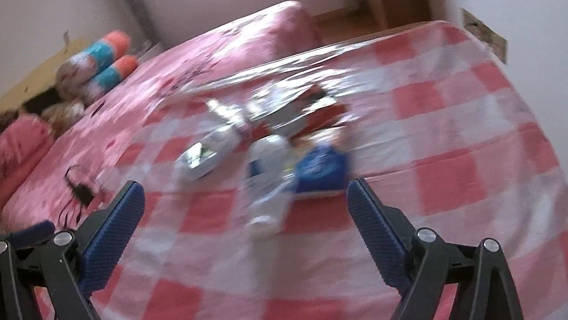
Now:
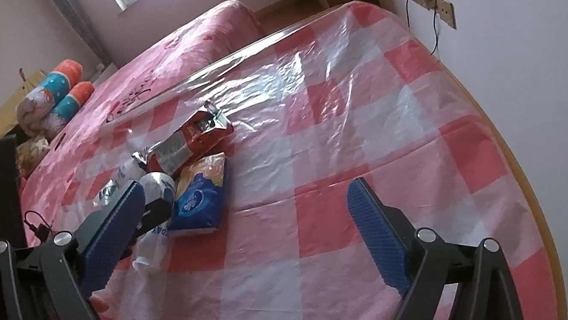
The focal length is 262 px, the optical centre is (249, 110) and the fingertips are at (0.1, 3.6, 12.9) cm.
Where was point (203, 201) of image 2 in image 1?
[330, 165]
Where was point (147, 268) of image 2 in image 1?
[265, 229]
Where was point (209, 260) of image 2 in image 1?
[333, 221]
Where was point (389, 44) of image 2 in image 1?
[474, 61]
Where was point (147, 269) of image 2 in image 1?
[263, 230]
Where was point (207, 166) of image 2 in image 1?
[331, 136]
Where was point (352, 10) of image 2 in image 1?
[442, 28]
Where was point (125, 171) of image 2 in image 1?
[221, 136]
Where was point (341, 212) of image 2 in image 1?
[453, 181]
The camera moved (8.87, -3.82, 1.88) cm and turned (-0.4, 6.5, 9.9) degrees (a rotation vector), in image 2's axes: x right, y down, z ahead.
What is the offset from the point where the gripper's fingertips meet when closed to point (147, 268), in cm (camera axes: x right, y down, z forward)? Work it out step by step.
Match in image 1: (265, 229)
Lens distortion: too large to triangulate
Depth ≈ 16.9 cm
Right of the camera ≈ -8.0 cm
Down from the camera ≈ 12.5 cm
Offset = (right, down, depth) - fingertips = (-8.0, 12.5, 16.9) - (0.1, 3.6, 12.9) = (-8.1, 8.9, 4.0) cm
Would closing now pinch that exact spot? no
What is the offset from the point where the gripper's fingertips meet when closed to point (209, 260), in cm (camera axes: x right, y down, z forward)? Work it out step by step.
Match in image 1: (333, 221)
Lens distortion: too large to triangulate
Depth ≈ 17.3 cm
Right of the camera ≈ -3.0 cm
Down from the camera ≈ 11.3 cm
Offset = (right, down, depth) - fingertips = (-3.0, 11.3, 17.3) - (0.1, 3.6, 12.9) = (-3.1, 7.7, 4.4) cm
Would closing now pinch that exact spot? no
